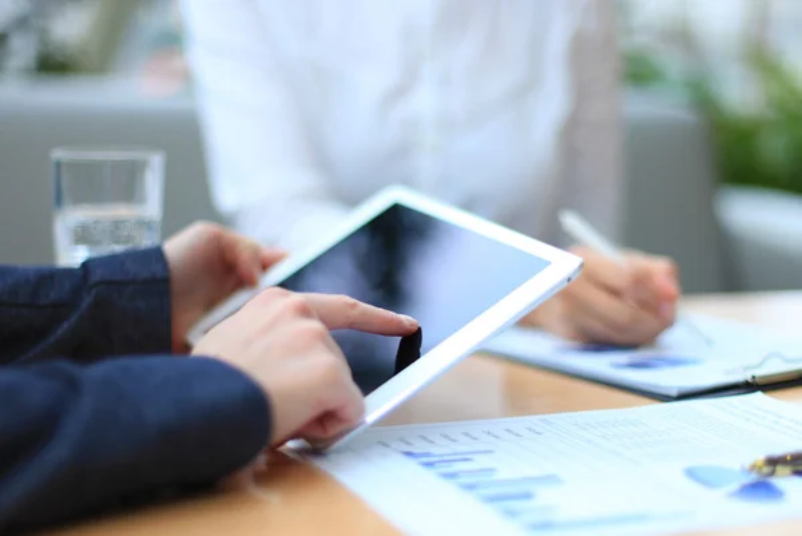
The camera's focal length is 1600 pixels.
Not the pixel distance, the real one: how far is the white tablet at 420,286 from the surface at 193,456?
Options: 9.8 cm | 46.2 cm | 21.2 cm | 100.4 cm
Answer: 21.2 cm
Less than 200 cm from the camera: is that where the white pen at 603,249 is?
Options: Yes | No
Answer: Yes
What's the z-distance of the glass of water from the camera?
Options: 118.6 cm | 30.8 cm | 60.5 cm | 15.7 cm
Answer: 118.6 cm
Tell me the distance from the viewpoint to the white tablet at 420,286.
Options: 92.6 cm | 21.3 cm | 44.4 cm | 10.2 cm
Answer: 92.6 cm
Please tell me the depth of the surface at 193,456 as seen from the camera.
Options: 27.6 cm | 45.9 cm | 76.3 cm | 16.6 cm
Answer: 76.3 cm
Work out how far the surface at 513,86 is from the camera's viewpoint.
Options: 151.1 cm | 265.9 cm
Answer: 151.1 cm
